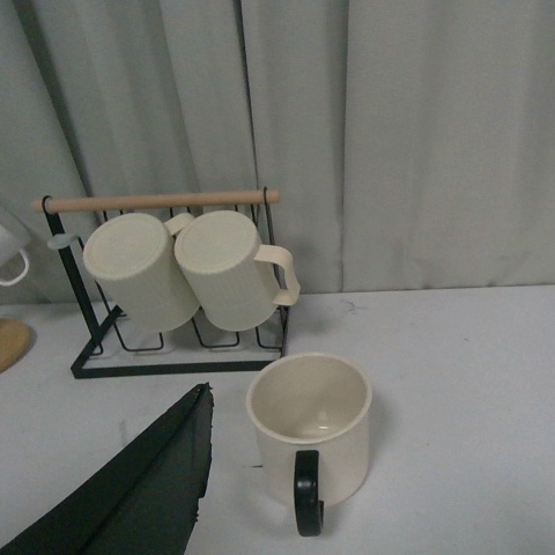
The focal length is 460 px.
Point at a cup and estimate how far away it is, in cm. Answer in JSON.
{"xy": [309, 401], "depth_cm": 40.6}
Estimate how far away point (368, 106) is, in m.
0.47
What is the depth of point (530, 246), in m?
0.59
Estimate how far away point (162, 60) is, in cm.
44.8
